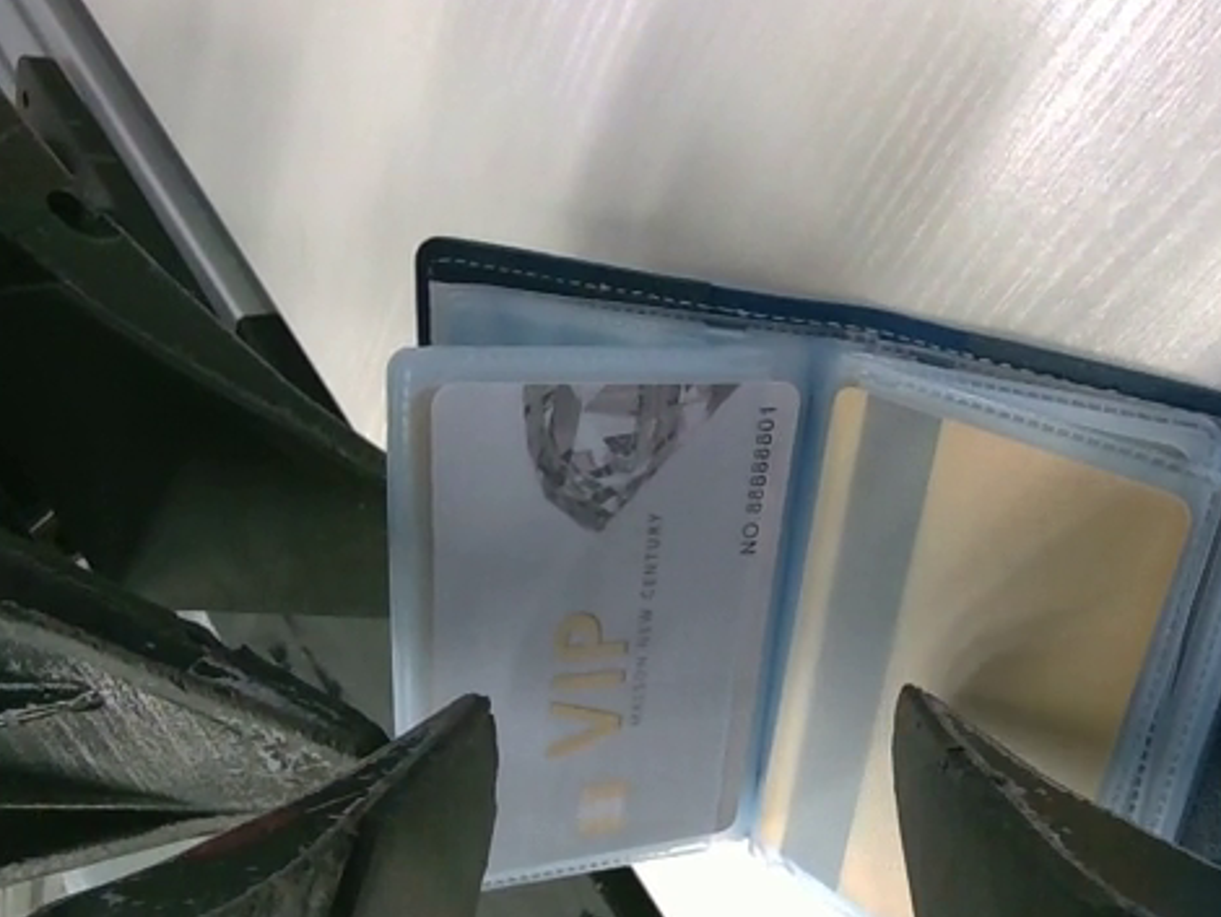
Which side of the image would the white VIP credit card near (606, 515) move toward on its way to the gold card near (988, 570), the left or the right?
right
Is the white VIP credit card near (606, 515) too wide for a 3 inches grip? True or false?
false
